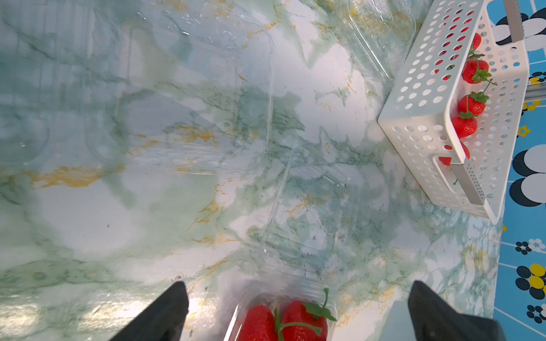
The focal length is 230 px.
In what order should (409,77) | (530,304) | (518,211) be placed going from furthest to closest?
(518,211) > (530,304) > (409,77)

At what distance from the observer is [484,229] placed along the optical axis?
19.45 inches

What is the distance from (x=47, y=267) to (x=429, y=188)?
0.398 meters

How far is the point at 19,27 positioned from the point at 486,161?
50.6 cm

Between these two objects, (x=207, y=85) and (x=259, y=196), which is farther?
(x=259, y=196)

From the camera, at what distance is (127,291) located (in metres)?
0.158

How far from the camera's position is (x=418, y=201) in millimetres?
336

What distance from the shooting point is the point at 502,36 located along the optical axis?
1.160 ft

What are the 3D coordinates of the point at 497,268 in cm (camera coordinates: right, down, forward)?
(57.7, 23.6, 55.3)

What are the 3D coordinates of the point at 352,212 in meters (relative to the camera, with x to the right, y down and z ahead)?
(0.093, 0.045, 0.261)

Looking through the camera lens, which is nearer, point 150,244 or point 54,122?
point 54,122

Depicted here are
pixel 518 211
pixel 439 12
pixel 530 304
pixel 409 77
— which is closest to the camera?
pixel 409 77

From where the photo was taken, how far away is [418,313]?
85mm

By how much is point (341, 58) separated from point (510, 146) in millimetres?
308

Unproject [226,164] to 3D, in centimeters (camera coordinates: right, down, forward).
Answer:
(-3.5, -0.5, 18.4)

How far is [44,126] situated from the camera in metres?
0.135

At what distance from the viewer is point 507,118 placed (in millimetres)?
341

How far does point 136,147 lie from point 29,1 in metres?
0.083

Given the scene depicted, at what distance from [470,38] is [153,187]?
0.332 metres

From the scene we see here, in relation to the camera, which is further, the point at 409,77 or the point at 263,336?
the point at 409,77

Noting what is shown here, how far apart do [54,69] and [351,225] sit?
267 mm

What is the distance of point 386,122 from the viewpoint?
0.264m

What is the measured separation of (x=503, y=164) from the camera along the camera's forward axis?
314 millimetres
